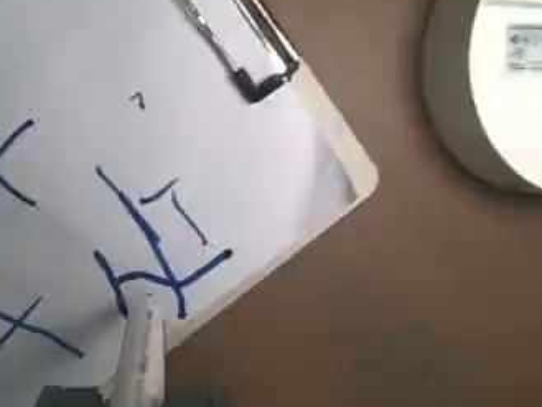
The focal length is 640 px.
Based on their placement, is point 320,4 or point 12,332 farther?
point 320,4

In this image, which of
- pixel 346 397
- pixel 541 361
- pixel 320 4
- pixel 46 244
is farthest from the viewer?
pixel 541 361

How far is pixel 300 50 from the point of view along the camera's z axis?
0.901 feet

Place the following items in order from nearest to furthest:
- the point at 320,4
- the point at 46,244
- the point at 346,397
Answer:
1. the point at 46,244
2. the point at 320,4
3. the point at 346,397

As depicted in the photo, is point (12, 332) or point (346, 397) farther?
point (346, 397)

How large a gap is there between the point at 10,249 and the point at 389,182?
0.546ft

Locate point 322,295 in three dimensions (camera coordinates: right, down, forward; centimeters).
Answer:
(2.2, 4.2, 29.2)

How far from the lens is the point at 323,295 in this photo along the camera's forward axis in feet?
0.96

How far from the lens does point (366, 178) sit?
0.29 meters

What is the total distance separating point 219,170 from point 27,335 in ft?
0.35

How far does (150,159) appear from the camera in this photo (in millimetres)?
260

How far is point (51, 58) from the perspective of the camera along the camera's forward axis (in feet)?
0.80

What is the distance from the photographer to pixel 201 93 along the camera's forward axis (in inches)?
10.31

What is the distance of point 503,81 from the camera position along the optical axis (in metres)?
0.27

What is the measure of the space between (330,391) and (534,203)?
0.13m

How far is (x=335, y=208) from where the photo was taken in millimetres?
286

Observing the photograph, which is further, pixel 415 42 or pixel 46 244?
pixel 415 42

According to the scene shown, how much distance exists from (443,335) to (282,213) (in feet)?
0.33

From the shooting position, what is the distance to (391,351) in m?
0.30

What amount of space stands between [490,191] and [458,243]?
0.03 meters

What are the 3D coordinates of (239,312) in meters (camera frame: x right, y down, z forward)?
(-0.014, 0.048, 0.282)

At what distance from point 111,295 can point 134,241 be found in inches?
1.00

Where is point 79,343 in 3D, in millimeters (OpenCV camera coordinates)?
(-82, 60, 263)
